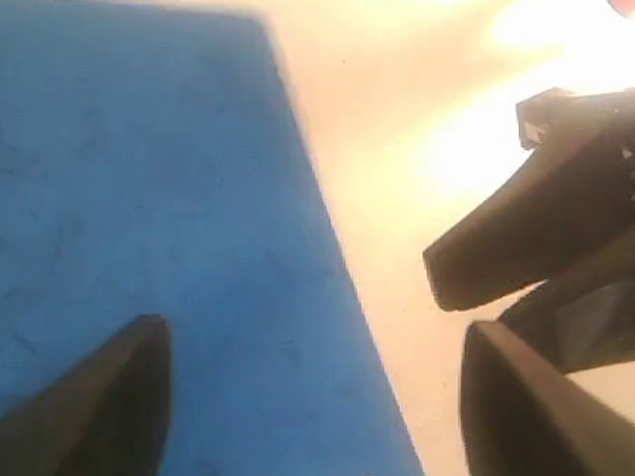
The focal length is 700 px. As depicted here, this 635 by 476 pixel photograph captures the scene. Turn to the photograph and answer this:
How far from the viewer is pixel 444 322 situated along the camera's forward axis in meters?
0.28

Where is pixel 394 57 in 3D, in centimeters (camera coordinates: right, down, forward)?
(3.6, -8.3, 31.8)

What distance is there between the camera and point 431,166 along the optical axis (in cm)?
30.9

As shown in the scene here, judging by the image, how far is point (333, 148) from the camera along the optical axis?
277 mm

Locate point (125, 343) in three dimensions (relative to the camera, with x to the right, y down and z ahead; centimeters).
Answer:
(-2.8, 1.6, 10.5)

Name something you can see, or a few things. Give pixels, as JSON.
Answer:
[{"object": "blue binder", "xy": [98, 174]}]

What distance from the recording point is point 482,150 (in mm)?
334

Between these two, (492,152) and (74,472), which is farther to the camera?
(492,152)

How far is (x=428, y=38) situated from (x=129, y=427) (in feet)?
0.93

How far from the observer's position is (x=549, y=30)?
41.3cm

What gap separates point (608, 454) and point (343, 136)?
8.48 inches

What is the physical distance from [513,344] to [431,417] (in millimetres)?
159

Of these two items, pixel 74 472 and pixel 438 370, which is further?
pixel 438 370

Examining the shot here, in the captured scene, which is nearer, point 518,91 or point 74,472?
point 74,472

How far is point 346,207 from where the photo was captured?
0.27 m

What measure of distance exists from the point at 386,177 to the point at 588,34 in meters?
0.21

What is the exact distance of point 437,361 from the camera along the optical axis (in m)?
0.27

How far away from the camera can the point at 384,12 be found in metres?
0.33
